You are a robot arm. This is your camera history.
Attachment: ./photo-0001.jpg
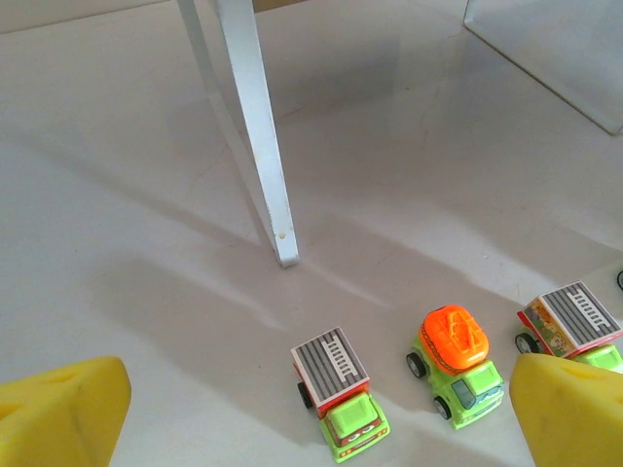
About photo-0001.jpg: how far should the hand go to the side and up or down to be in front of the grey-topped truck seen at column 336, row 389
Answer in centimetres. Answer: 0.9 centimetres right / 6.0 centimetres down
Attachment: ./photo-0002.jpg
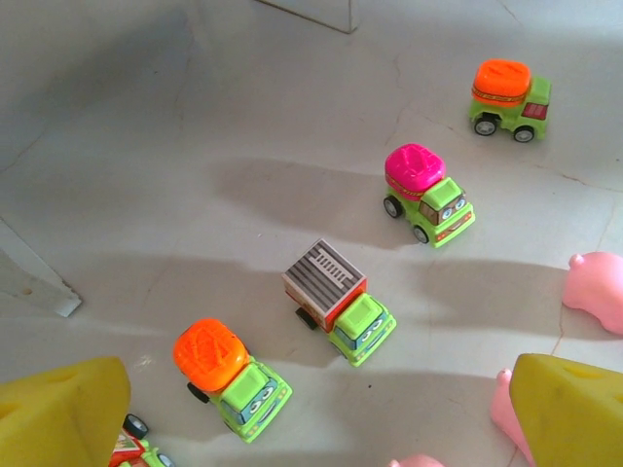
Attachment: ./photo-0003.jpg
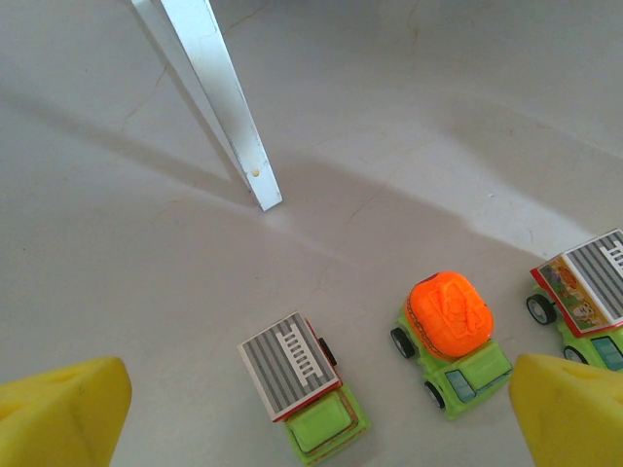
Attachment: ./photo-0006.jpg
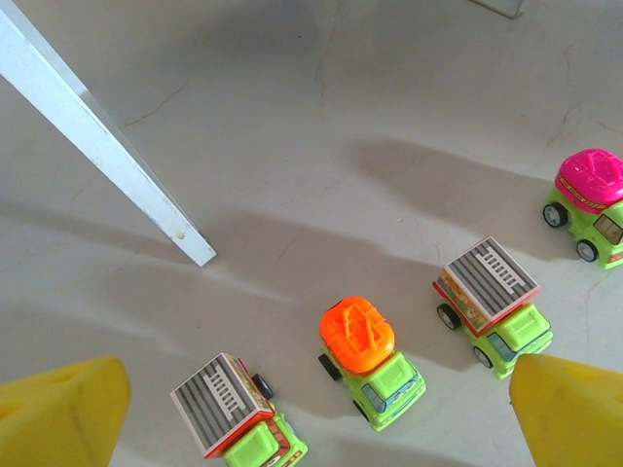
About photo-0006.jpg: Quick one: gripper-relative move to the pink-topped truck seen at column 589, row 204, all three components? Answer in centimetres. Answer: 12.5 centimetres right / 0.8 centimetres up / 9.5 centimetres forward
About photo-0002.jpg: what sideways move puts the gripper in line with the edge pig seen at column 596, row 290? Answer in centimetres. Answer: 12.4 centimetres right
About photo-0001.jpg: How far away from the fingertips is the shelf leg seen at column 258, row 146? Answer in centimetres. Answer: 10.6 centimetres
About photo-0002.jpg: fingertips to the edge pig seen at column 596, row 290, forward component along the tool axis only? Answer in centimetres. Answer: 7.2 centimetres
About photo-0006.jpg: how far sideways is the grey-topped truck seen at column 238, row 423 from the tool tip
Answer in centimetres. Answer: 2.9 centimetres left
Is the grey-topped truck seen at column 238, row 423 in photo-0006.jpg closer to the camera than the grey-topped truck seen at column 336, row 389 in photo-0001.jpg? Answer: yes
